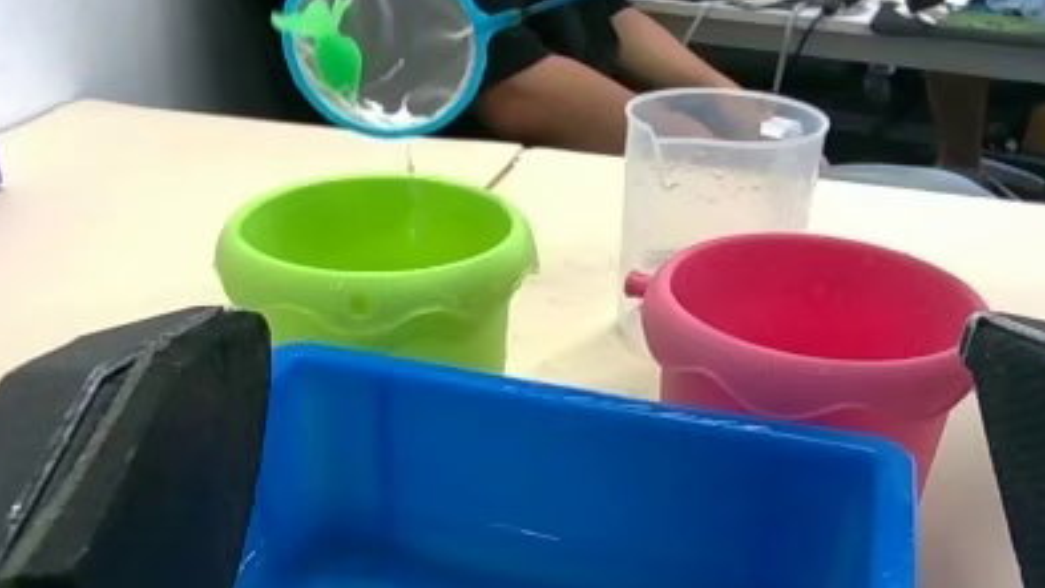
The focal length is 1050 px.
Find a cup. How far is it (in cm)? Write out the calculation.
Pixel: (721, 184)
Edges: (622, 216), (803, 225)
Apparent size = sqrt((803 - 622)^2 + (225 - 216)^2) = 181 px
Actual size ≈ 7.4 cm
Distance from the camera = focal length * actual size / apparent size = 1050 * 7.4 / 181 = 42.9 cm
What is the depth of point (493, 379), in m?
0.30
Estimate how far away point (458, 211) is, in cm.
39.7
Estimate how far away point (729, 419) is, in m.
0.28
